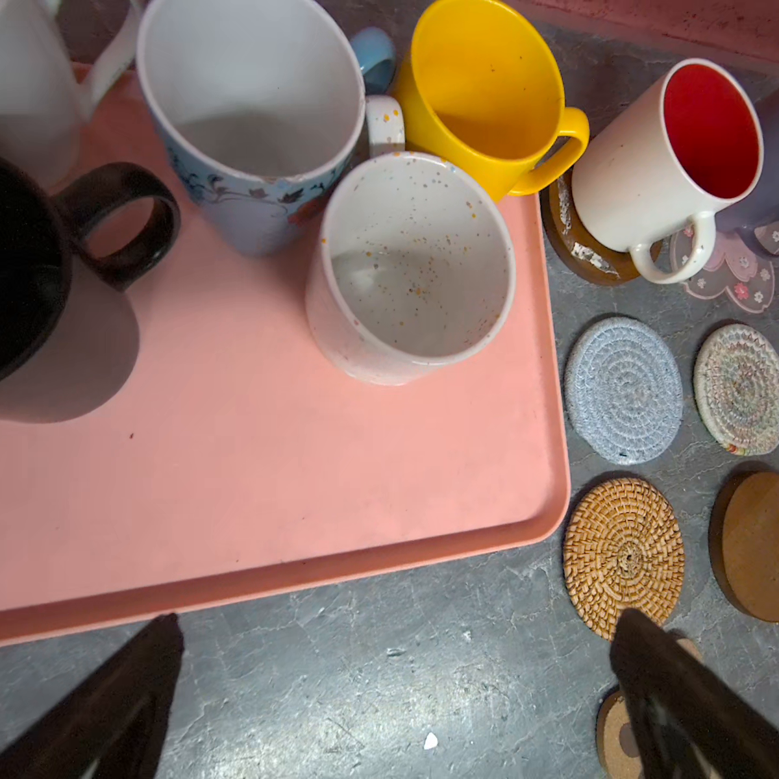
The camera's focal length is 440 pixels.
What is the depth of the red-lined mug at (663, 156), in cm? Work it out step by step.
Actual size: about 8.4 cm
Edge pixels: (615, 118), (725, 206)
Apparent size = sqrt((725 - 615)^2 + (206 - 118)^2) = 141 px
Distance from the camera = focal length * actual size / apparent size = 440 * 8.4 / 141 = 26.2 cm
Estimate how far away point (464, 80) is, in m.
0.244
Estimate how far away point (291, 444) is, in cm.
25.6
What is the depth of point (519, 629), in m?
0.290
